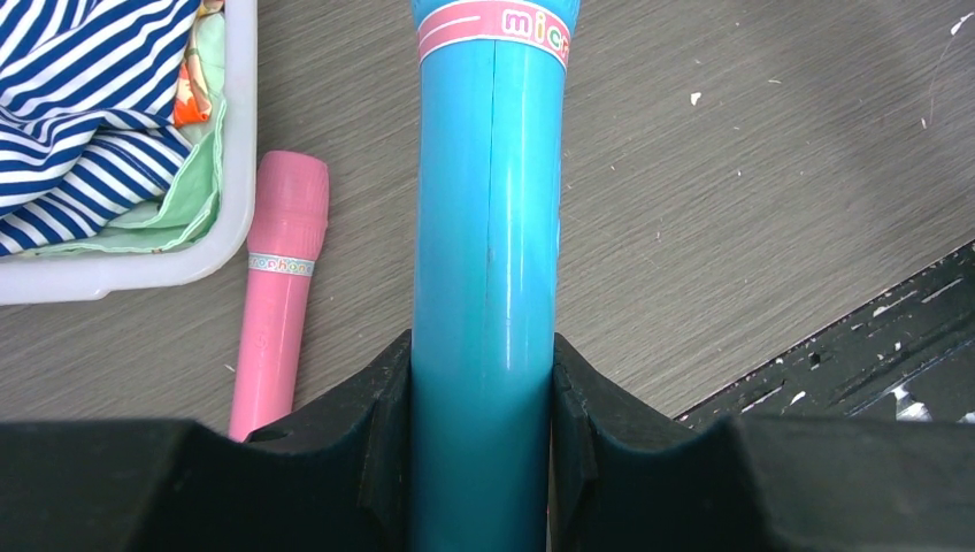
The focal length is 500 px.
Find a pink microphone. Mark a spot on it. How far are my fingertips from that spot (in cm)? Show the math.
Where the fingertips would meet: at (479, 338), depth ≈ 14.9 cm
Pink microphone: at (285, 238), depth ≈ 27.7 cm
Forward = object depth − fingertip depth = 27.7 − 14.9 = 12.8 cm
Right of the fingertips ≈ -11.0 cm
Down from the fingertips ≈ -4.0 cm
Distance = √(forward² + right² + down²) = √(12.8² + (-11.0)² + (-4.0)²) = 17.3 cm
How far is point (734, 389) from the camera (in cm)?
34.4
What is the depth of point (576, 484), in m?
0.078
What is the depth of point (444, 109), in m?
0.106
